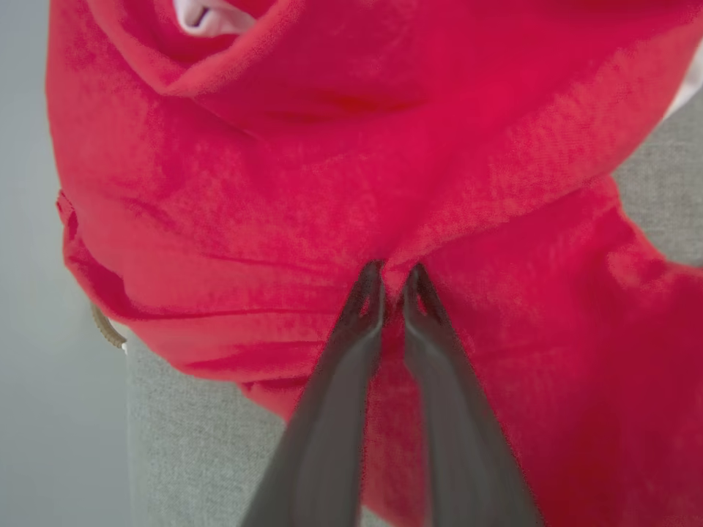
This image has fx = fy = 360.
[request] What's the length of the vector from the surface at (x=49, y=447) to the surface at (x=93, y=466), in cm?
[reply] 5.5 centimetres
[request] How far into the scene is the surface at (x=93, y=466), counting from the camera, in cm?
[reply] 44.4 centimetres
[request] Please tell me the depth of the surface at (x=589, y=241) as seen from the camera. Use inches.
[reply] 3.6 inches
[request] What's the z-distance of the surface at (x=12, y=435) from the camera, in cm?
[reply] 38.9 centimetres
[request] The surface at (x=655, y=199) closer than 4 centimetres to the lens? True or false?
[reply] false
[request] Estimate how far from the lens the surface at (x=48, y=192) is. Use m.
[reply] 0.427 metres
